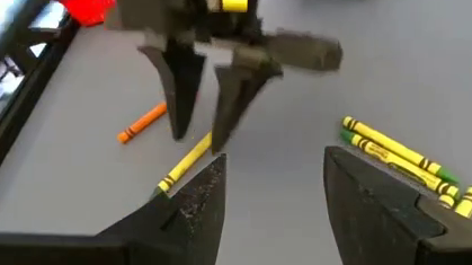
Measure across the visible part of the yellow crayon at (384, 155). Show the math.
True size ≈ 8.8 cm
Edge pixels: (342, 133), (457, 195)
Apparent size = √((457 − 342)² + (195 − 133)²) = 131 px
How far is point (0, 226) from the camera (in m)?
0.305
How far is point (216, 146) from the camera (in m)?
0.278
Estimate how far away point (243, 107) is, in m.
0.274
